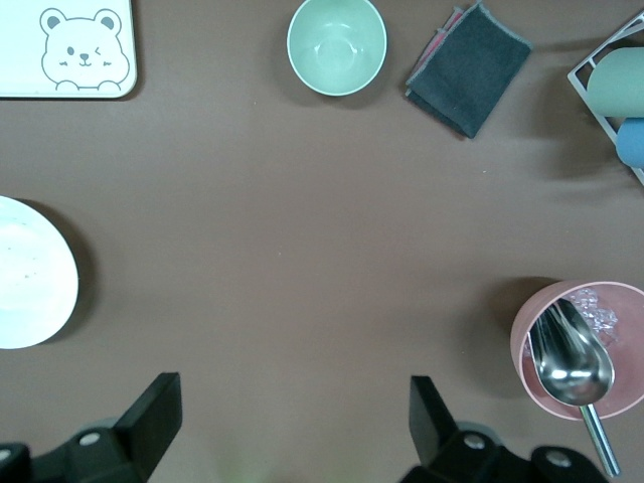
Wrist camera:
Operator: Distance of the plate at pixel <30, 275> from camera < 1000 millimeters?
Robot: Yes
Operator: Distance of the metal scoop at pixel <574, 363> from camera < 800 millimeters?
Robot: Yes
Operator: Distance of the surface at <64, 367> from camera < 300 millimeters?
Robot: No
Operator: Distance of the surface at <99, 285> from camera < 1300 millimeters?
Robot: Yes
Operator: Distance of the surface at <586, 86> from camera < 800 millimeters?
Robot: Yes
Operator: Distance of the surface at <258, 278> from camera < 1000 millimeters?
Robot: Yes
